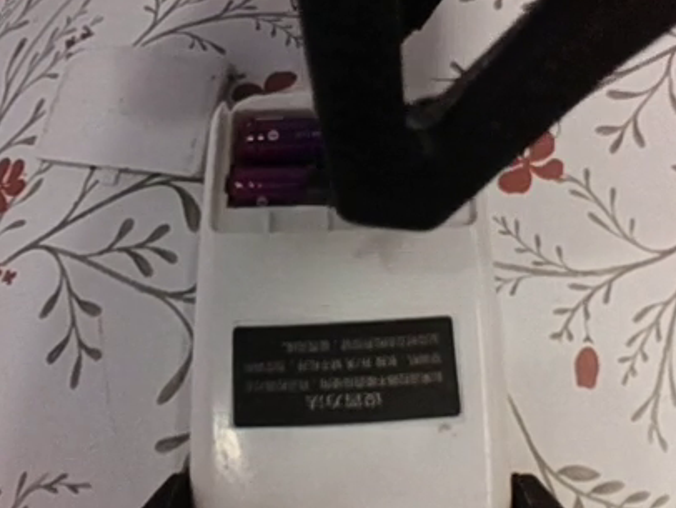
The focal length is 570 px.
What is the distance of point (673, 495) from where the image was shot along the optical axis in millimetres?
95

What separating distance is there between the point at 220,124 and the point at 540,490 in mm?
90

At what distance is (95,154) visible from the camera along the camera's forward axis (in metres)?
0.13

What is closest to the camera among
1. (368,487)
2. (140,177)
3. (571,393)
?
(368,487)

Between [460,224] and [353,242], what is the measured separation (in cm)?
1.9

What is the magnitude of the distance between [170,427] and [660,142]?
0.426ft

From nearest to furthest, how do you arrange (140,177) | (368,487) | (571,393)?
1. (368,487)
2. (571,393)
3. (140,177)

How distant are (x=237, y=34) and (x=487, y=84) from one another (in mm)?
99

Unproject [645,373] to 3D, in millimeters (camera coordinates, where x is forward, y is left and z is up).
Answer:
(104, -63, -26)

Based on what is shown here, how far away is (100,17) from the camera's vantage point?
15.1 cm

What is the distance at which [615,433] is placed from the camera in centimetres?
10.1

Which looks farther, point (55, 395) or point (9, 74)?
point (9, 74)

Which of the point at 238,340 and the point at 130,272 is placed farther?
the point at 130,272

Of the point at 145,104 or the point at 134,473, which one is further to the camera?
the point at 145,104

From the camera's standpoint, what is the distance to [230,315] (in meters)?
0.10

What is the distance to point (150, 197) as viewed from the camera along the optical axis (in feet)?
0.42

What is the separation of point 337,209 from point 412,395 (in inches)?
1.33

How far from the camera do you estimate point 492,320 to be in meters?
0.09

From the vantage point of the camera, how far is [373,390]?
0.293 feet

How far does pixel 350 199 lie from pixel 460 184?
0.01 metres

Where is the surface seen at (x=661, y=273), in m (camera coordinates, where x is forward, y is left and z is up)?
(0.111, -0.071, -0.005)

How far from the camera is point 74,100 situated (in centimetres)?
14.0

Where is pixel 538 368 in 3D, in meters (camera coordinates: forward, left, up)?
(0.107, -0.040, -0.023)
